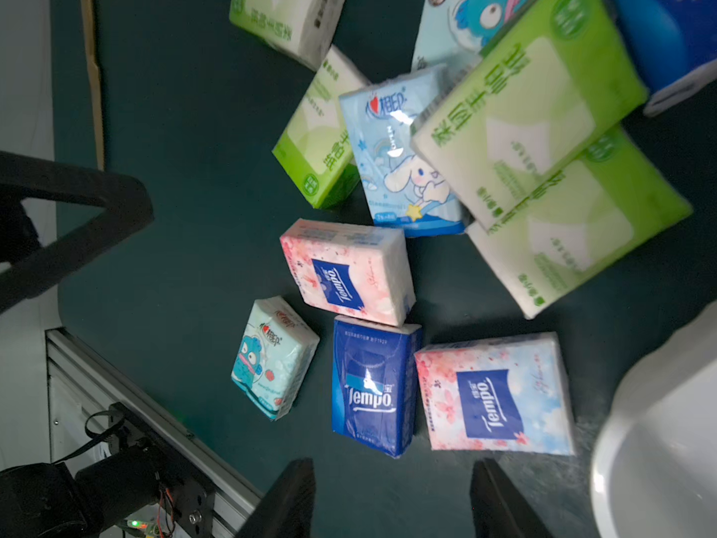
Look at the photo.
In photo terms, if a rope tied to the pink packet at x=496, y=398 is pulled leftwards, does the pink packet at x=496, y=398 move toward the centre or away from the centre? toward the centre
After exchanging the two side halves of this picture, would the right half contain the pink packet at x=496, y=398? no
